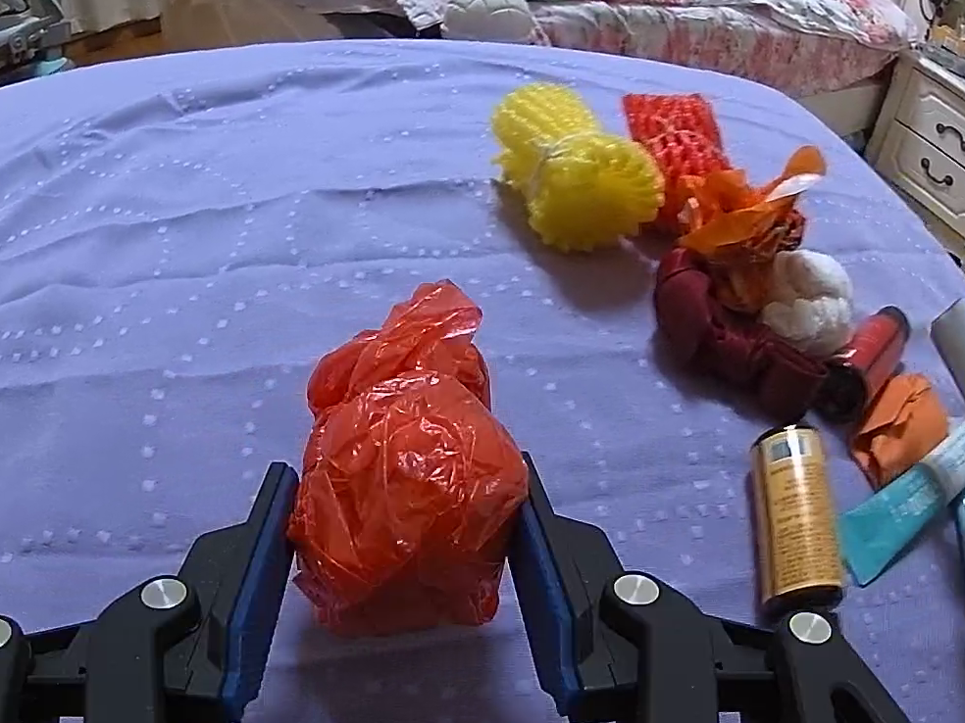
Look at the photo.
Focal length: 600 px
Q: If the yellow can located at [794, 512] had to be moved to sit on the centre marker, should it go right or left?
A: left
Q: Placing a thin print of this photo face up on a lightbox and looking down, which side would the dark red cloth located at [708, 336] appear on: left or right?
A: right
